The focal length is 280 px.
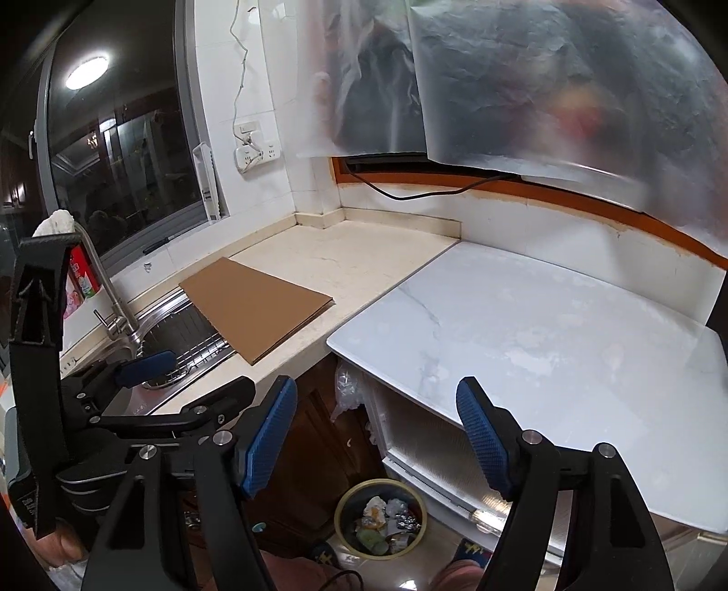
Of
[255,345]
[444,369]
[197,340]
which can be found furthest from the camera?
[197,340]

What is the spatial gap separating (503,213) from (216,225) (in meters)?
0.777

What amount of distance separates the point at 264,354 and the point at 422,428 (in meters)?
0.262

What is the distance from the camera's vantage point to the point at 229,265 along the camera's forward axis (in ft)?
2.208

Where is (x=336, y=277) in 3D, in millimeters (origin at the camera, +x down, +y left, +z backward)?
(-58, 70, -543)

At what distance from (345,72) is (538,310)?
66.4 centimetres

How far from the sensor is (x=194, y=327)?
502mm

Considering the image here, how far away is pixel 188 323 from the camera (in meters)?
0.521

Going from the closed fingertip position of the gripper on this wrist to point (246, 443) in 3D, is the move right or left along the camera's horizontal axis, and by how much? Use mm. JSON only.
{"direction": "left", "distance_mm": 39}

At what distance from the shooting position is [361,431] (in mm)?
584

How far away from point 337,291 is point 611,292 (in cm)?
50.6

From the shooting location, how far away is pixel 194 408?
3.95 inches

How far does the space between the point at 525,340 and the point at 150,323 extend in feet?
2.614

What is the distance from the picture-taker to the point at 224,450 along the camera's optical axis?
0.068m

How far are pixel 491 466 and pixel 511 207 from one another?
21.21 inches

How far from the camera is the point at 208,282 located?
626 mm

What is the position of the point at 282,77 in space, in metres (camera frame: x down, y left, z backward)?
(-0.712, 0.278, -0.627)

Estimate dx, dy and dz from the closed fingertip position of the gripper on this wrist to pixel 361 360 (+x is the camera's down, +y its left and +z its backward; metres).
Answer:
(0.031, 0.015, -0.227)

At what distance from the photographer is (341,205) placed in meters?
0.840

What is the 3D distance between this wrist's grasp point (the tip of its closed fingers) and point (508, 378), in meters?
0.232

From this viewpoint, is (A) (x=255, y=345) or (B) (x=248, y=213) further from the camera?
(B) (x=248, y=213)

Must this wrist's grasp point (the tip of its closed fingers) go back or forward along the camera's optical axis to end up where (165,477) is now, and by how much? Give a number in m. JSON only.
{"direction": "back", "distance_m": 0.073}

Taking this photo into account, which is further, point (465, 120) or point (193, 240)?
point (193, 240)

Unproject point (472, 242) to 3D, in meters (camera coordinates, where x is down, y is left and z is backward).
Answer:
(-0.148, -0.226, -0.598)

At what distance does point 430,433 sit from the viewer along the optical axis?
401 millimetres

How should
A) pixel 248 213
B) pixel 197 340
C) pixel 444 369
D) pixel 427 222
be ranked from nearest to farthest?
pixel 444 369, pixel 197 340, pixel 427 222, pixel 248 213

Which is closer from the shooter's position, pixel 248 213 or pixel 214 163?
pixel 214 163
